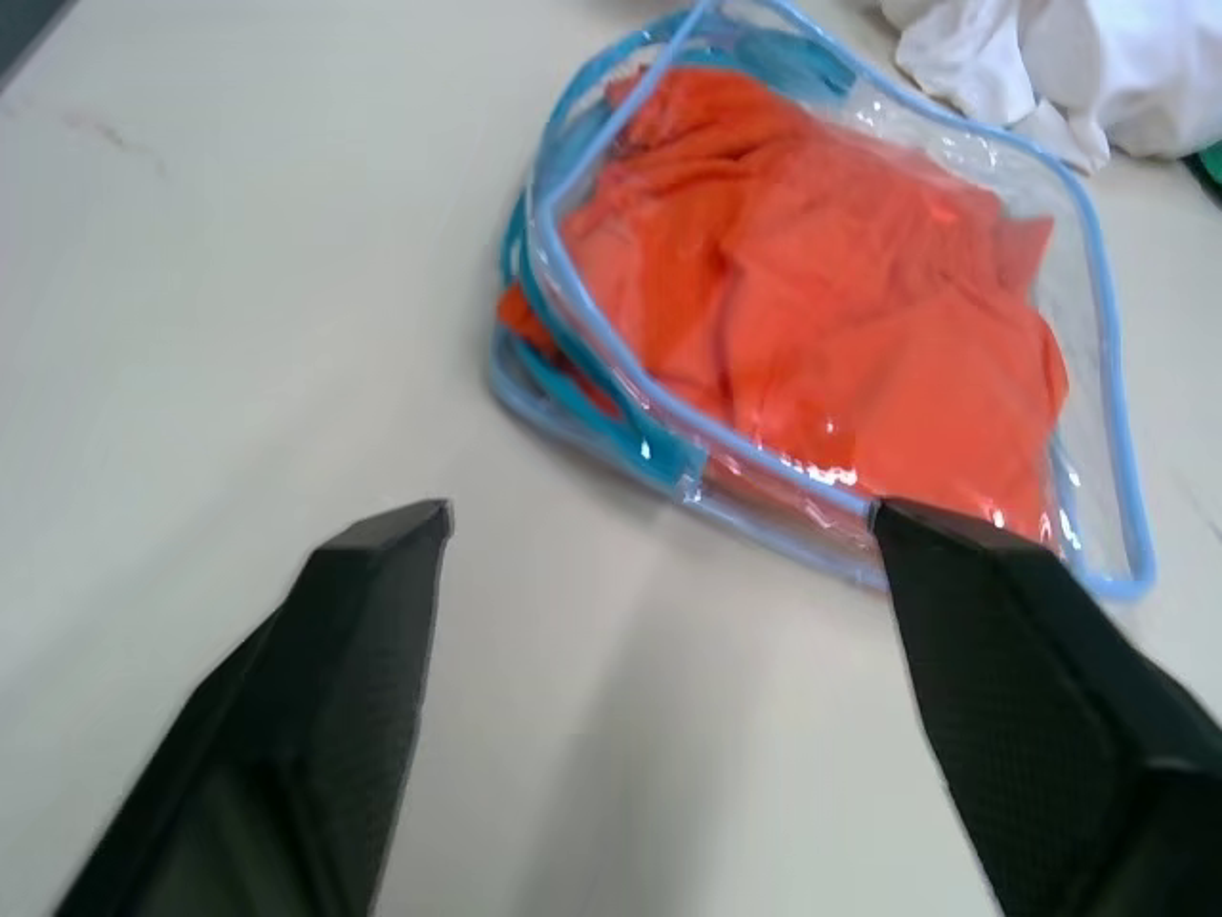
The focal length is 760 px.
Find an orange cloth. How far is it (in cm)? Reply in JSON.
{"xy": [821, 287], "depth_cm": 22.3}
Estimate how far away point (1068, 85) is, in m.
0.446
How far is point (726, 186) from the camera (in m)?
0.237
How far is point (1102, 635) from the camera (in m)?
0.064
